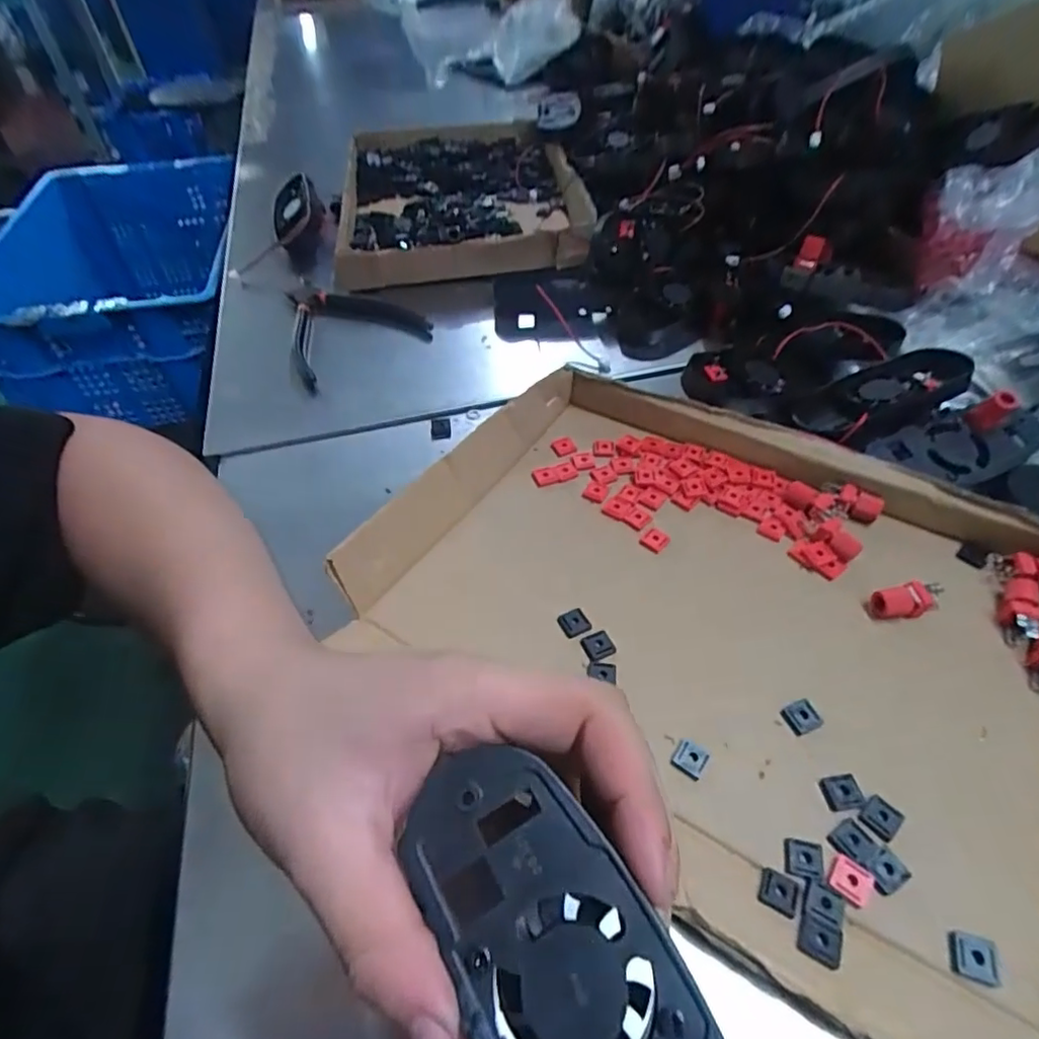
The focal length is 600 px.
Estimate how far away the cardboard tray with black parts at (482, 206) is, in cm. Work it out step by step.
Edges: (337, 230), (596, 210)
Actual size ≈ 27.2 cm
Apparent size = √((596 - 337)² + (230 - 210)²) = 260 px
Depth = focal length · actual size / apparent size = 600 · 27.2 / 260 = 62.8 cm
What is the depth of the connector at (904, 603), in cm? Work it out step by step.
Edges: (865, 606), (943, 591)
Actual size ≈ 4.1 cm
Apparent size = √((943 - 865)² + (606 - 591)²) = 79 px
Depth = focal length · actual size / apparent size = 600 · 4.1 / 79 = 31.1 cm
